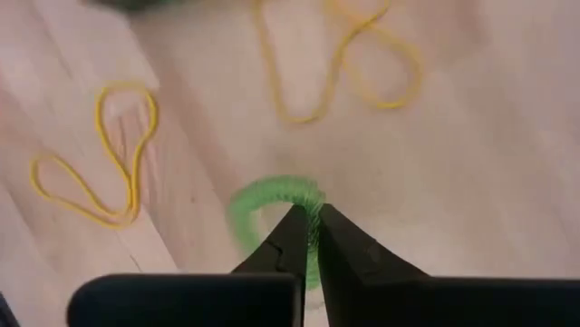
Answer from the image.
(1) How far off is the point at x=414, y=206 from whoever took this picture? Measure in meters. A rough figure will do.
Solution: roughly 0.13 meters
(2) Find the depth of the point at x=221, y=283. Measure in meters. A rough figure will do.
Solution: roughly 0.03 meters
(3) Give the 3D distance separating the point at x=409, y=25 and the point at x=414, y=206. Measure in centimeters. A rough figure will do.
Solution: roughly 8 centimeters
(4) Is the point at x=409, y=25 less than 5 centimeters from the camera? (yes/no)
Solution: no
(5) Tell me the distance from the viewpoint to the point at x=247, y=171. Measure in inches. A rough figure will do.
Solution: roughly 6 inches
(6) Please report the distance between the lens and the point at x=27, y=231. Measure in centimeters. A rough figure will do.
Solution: roughly 19 centimeters
